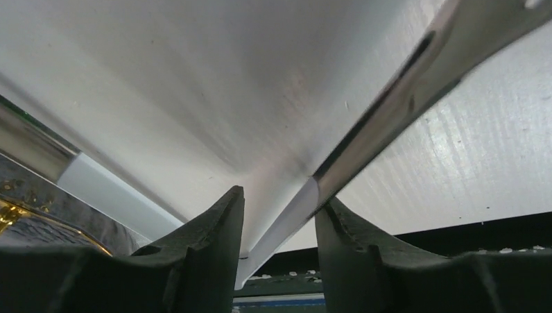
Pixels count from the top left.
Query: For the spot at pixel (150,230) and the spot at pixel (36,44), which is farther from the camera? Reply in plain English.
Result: The spot at pixel (150,230) is the farther one.
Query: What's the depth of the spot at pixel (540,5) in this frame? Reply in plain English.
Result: Somewhere near 76mm.
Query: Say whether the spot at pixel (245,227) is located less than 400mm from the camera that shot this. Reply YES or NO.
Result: YES.
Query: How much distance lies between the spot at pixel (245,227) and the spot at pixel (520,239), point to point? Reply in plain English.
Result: approx 159mm
